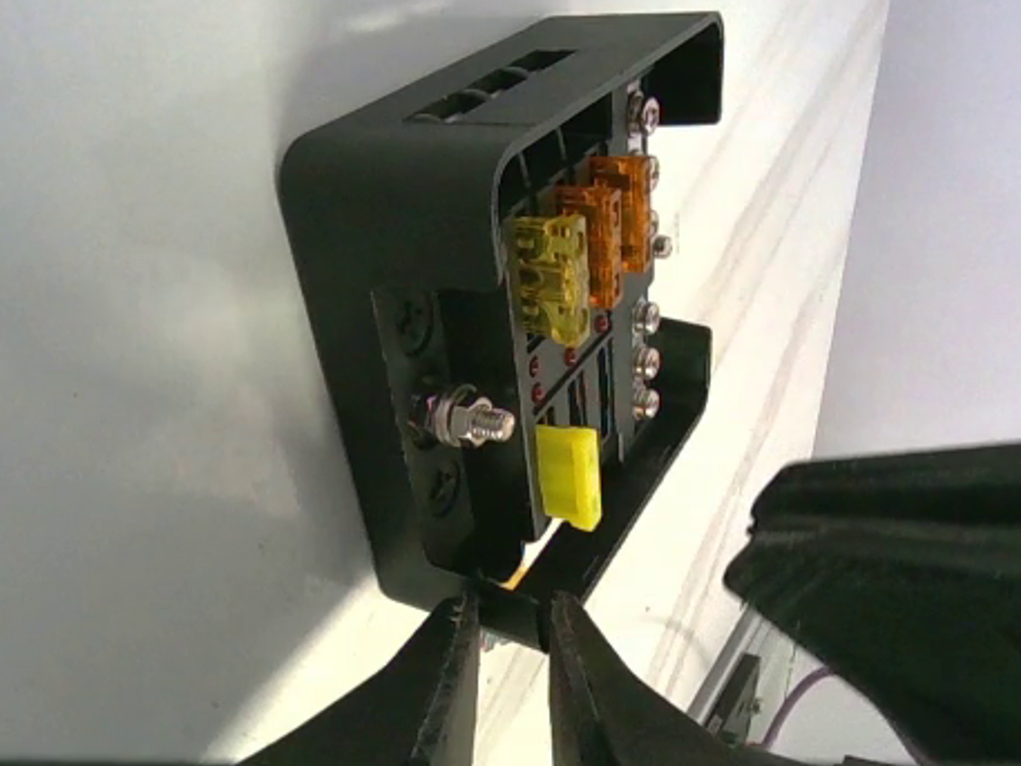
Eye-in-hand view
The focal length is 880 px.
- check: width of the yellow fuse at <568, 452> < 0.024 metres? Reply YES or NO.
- YES
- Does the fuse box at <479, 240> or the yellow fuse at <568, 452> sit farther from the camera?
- The yellow fuse
